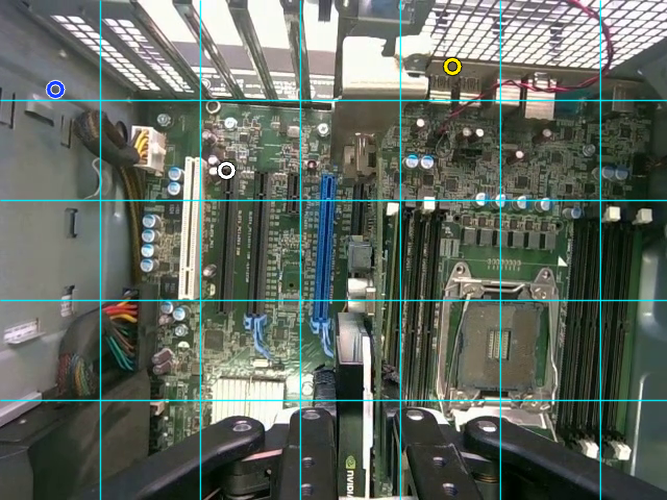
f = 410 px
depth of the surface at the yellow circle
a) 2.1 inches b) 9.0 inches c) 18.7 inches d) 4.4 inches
b

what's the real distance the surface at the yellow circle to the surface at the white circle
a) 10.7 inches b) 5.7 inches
b

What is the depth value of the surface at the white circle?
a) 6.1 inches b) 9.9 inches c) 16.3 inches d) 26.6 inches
b

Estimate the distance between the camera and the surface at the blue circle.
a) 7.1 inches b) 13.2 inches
a

